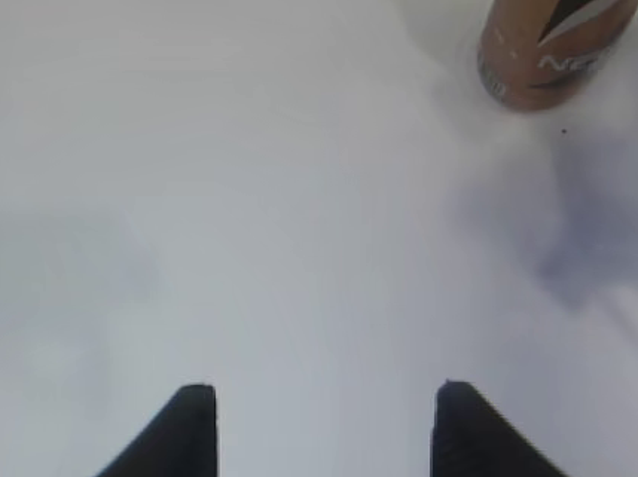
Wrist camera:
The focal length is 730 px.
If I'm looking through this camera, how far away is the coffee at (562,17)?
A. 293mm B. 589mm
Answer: A.
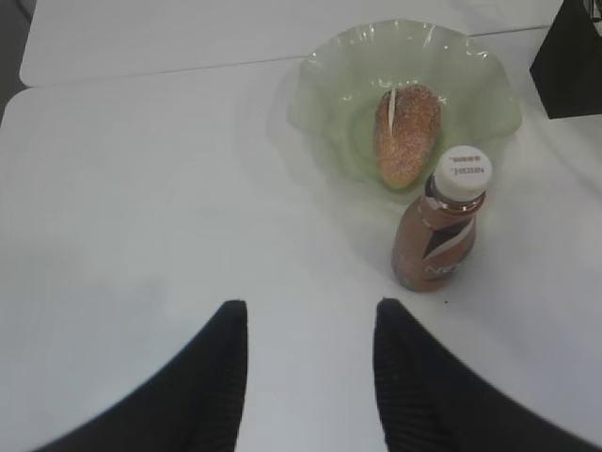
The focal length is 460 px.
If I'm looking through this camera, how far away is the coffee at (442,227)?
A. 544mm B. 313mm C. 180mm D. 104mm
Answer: B.
